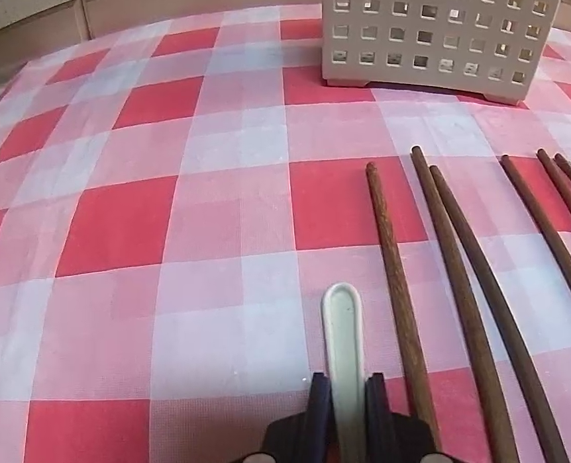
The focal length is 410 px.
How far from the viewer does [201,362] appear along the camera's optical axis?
0.136 m

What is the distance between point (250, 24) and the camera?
356 mm

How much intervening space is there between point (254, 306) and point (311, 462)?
0.080 meters

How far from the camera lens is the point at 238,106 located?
0.246 m

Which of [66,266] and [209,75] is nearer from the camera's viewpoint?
[66,266]

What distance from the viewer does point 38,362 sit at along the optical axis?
0.459 ft

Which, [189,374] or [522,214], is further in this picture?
[522,214]

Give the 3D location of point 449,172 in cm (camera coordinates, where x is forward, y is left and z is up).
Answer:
(19.5, -8.2, 3.2)

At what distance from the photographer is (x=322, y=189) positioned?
0.190 m

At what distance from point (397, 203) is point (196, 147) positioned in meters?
0.113

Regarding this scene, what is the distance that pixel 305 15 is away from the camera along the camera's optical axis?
36.7 centimetres

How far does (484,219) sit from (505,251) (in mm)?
19

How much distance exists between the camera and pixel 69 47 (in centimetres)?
39.1

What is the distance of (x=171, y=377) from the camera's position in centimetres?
13.3

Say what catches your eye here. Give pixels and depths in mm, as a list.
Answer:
- beige ceramic soup spoon [343,329]: 141 mm

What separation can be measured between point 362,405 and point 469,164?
0.141m

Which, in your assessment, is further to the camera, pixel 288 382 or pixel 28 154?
pixel 28 154

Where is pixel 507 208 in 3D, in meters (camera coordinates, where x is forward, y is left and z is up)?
(0.177, -0.105, 0.014)
